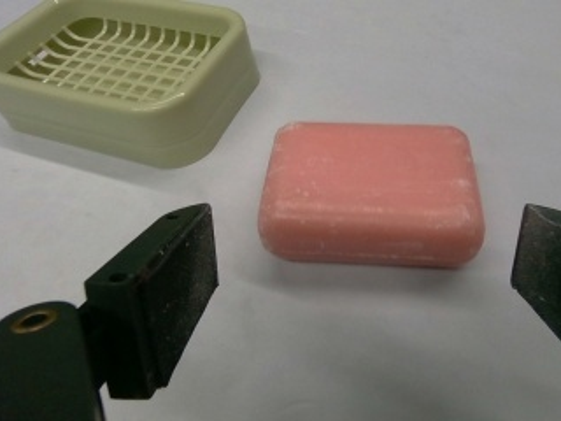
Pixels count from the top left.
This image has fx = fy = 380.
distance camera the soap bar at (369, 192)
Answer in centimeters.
12.8
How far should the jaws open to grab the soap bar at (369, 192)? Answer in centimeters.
5.2
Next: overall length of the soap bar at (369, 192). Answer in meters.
0.074
